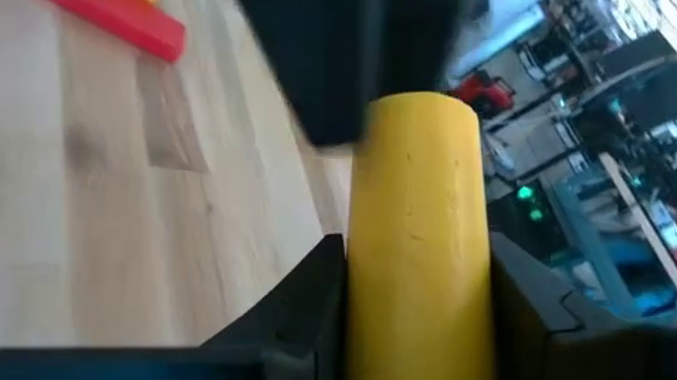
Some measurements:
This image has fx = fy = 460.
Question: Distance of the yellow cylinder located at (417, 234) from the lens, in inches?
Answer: Its depth is about 3.4 in.

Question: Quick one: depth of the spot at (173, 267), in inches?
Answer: Roughly 9.6 in from the viewpoint.

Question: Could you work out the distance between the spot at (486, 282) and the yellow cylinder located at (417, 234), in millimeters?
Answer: roughly 15 mm

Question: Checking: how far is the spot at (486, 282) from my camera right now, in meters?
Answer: It's about 0.084 m away.

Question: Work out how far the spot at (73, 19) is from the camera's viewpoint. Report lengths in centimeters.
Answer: Estimated at 27.1 cm.

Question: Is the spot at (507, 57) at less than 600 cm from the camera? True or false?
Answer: True.

